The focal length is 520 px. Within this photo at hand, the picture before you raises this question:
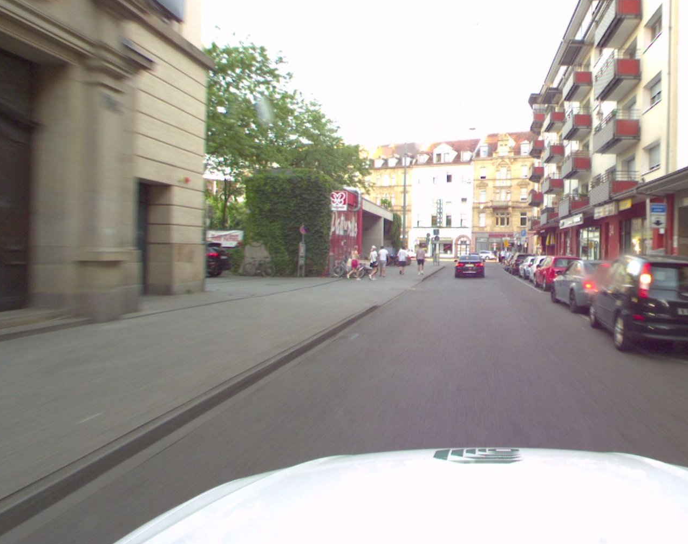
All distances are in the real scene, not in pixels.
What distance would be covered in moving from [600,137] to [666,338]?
20274mm

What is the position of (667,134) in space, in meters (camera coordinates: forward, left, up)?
(17.92, -12.62, 5.32)

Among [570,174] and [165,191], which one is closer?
[165,191]

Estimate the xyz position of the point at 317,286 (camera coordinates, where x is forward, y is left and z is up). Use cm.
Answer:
(2187, 77, -56)

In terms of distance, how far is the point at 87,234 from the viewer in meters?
10.4

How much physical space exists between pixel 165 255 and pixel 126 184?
4.68 metres

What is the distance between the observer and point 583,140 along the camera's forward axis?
3360cm

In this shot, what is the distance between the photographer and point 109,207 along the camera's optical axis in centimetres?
1063

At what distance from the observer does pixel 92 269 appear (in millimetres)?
10340

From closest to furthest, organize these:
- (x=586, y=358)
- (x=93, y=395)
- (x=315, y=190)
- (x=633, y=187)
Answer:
(x=93, y=395) < (x=586, y=358) < (x=633, y=187) < (x=315, y=190)

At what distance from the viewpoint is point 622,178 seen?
24372 mm

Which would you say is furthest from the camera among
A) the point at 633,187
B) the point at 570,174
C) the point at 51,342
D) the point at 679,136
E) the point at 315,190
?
the point at 570,174

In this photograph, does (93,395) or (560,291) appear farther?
(560,291)

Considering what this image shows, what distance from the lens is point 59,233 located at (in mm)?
10168

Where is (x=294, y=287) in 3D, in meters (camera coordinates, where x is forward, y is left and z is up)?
(21.03, 1.57, -0.56)

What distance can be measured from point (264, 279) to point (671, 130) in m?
19.3

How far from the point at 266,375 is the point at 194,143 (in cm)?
1183

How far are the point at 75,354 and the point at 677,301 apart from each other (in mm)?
8352

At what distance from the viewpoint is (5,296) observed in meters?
9.90

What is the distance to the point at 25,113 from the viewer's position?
10012mm

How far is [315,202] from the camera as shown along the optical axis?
2767cm

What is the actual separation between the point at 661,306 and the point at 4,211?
10271 mm

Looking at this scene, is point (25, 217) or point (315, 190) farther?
point (315, 190)
